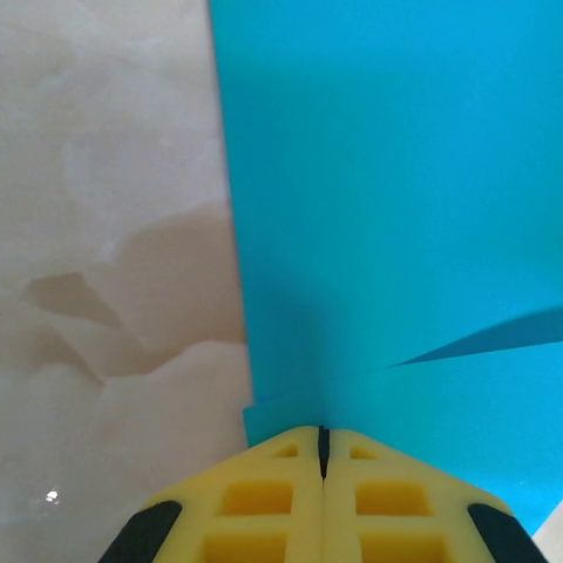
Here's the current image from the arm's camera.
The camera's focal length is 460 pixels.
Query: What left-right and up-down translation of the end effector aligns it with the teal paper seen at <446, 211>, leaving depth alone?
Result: Go 2.5 centimeters to the right and 4.4 centimeters up.
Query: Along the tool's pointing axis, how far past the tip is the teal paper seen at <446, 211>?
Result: 2.3 centimeters or so.
